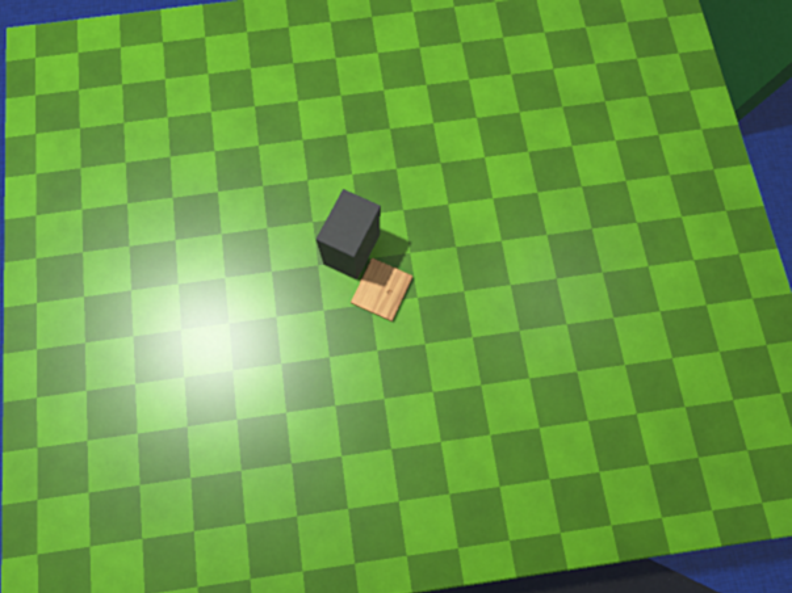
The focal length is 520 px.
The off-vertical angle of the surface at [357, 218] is 90°.
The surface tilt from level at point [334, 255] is 89°.
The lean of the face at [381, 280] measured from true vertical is 90°.
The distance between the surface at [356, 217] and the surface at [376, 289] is 10 cm.
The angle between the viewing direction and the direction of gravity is 14°.
